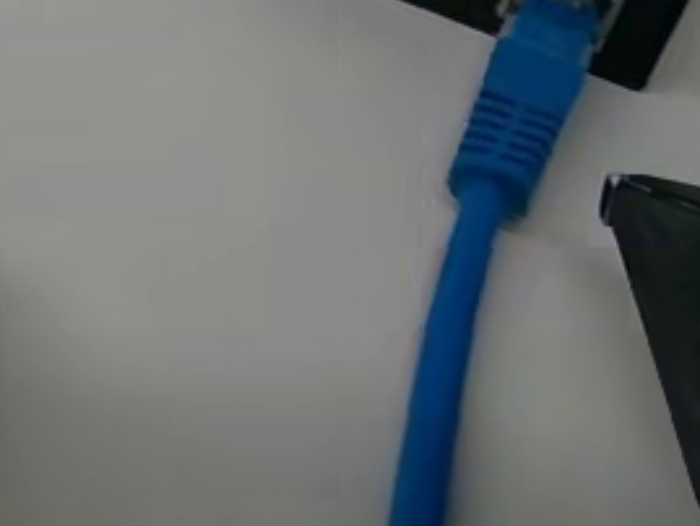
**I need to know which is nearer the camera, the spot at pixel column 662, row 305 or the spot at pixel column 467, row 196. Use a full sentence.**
Measured from the camera, the closer of the spot at pixel column 662, row 305 and the spot at pixel column 467, row 196 is the spot at pixel column 662, row 305.

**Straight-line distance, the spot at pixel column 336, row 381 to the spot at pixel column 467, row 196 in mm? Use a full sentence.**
In the real scene, the spot at pixel column 336, row 381 and the spot at pixel column 467, row 196 are separated by 28 mm, point to point.

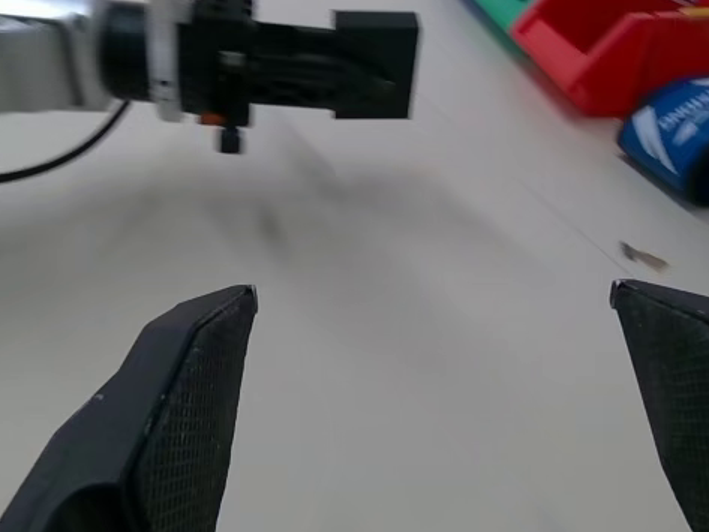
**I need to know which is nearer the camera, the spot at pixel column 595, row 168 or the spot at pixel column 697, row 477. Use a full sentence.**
Measured from the camera, the closer of the spot at pixel column 595, row 168 and the spot at pixel column 697, row 477 is the spot at pixel column 697, row 477.

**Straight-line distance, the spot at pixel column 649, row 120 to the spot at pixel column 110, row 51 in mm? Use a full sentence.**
In the real scene, the spot at pixel column 649, row 120 and the spot at pixel column 110, row 51 are separated by 327 mm, point to point.

